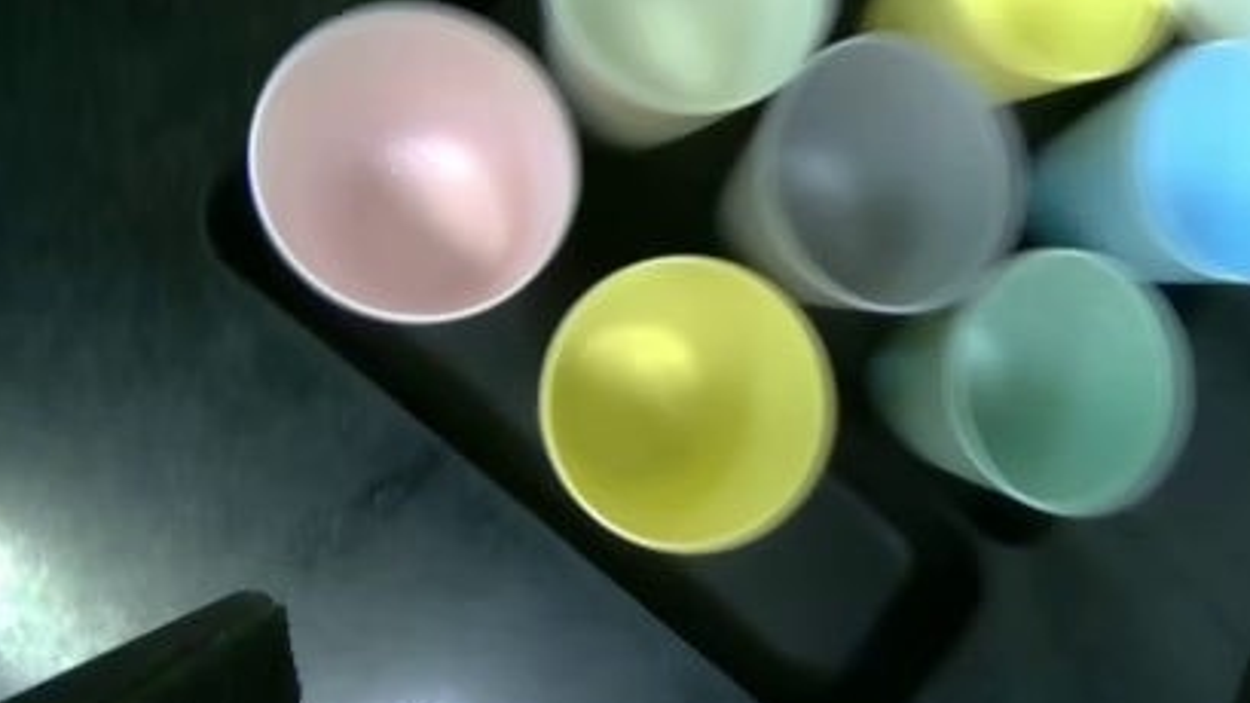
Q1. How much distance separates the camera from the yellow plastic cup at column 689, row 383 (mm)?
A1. I'd say 300mm.

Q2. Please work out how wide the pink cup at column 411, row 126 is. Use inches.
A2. I'd estimate 3in.

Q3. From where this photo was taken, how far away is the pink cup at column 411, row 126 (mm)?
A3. About 272mm.

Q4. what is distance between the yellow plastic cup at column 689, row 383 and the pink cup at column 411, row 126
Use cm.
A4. Just about 11cm.

